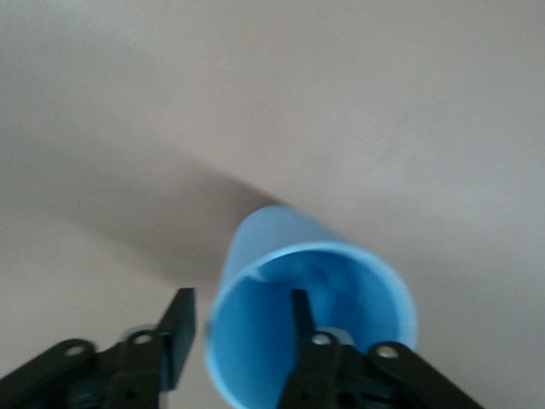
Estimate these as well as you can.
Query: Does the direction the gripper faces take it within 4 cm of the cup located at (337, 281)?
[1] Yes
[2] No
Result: [2]
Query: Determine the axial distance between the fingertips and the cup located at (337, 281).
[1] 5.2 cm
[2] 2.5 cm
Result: [1]
